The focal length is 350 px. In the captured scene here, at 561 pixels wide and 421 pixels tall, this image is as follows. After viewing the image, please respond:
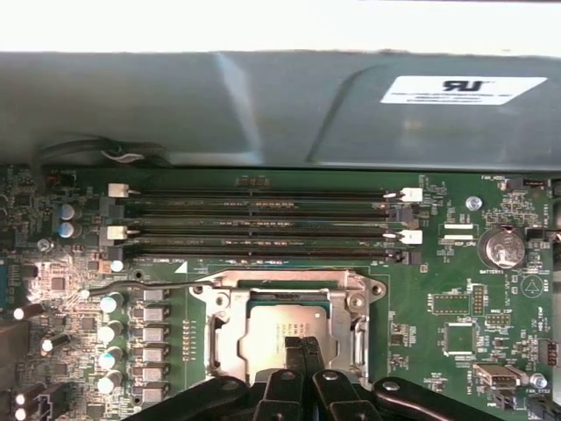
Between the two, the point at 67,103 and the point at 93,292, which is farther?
the point at 93,292

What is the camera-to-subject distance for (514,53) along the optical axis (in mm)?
61

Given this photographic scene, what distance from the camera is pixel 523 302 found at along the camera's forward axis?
7.29 inches

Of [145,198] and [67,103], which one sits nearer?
[67,103]

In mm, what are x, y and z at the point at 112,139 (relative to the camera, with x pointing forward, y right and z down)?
(146, -71, -32)

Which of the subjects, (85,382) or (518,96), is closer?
(518,96)

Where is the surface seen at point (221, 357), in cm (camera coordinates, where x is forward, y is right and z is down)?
(17.5, -3.0, 7.2)

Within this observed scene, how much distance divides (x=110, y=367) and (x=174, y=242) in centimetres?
7.0

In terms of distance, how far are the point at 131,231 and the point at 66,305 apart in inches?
2.27

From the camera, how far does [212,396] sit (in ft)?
0.325

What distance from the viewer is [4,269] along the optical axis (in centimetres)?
18.1

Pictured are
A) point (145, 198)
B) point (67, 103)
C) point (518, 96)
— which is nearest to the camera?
point (518, 96)

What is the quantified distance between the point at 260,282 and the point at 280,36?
0.138 meters

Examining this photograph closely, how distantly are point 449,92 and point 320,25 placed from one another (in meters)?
0.037

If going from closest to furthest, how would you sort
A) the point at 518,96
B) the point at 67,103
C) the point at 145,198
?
1. the point at 518,96
2. the point at 67,103
3. the point at 145,198

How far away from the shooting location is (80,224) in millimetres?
182

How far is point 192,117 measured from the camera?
11.4 cm

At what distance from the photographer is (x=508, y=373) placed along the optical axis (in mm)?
173

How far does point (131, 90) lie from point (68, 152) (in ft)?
0.220

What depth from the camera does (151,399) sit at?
0.175 meters

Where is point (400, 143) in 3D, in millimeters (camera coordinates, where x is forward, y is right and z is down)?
(131, 45, -27)

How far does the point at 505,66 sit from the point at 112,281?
0.617 feet

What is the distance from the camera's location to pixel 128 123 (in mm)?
124
